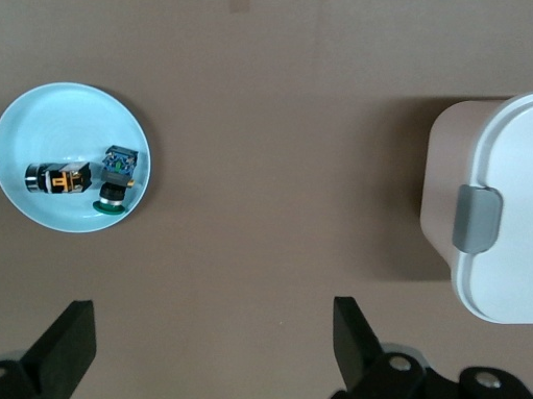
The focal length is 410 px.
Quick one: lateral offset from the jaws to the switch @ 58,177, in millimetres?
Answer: 202 left
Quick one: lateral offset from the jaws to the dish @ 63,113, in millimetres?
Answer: 204 left
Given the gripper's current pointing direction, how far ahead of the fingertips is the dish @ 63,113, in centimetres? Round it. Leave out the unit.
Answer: 33
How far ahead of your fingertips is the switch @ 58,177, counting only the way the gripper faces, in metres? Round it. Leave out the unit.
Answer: 0.30
